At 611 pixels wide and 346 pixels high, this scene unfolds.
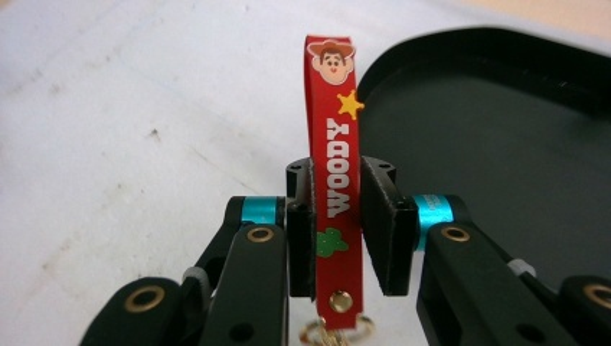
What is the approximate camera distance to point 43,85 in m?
0.298

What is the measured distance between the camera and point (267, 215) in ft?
0.270

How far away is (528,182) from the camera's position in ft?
0.644

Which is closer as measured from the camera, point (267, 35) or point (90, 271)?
point (90, 271)

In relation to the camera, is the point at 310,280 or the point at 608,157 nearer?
the point at 310,280

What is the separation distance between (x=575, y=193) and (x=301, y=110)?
0.186 m

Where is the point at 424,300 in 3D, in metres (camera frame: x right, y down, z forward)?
(0.028, 0.030, 0.072)

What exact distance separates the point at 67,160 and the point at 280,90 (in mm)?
183

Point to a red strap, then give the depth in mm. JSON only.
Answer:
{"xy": [333, 166], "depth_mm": 97}

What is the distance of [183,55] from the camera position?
0.290 metres

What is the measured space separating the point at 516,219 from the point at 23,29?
1.636ft

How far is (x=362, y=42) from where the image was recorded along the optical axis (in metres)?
0.264

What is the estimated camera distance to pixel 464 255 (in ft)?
0.202

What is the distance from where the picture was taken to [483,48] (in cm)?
22.9

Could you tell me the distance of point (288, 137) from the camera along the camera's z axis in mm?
234

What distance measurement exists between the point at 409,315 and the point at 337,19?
0.802 ft

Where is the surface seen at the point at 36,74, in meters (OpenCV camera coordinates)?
(-0.265, -0.097, 0.307)

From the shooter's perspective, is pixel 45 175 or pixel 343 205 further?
pixel 45 175
